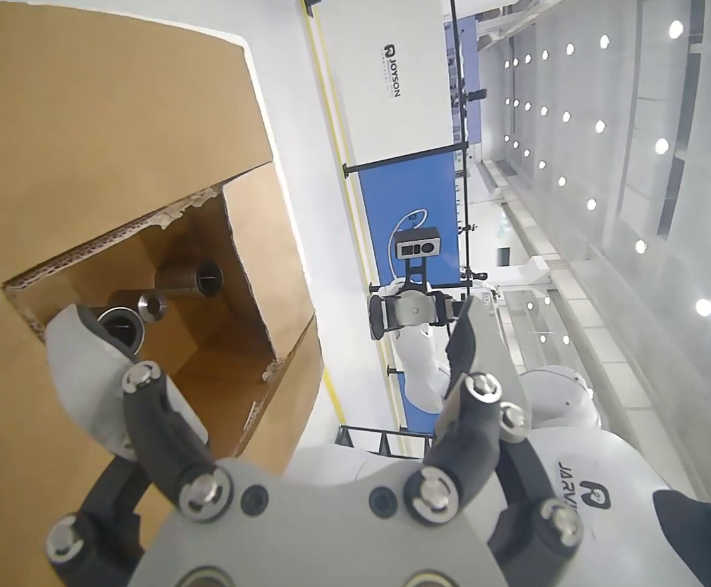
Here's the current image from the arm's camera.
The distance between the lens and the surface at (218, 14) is 1.31 meters.
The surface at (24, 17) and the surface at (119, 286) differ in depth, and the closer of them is the surface at (24, 17).
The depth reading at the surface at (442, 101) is 2.49 meters.
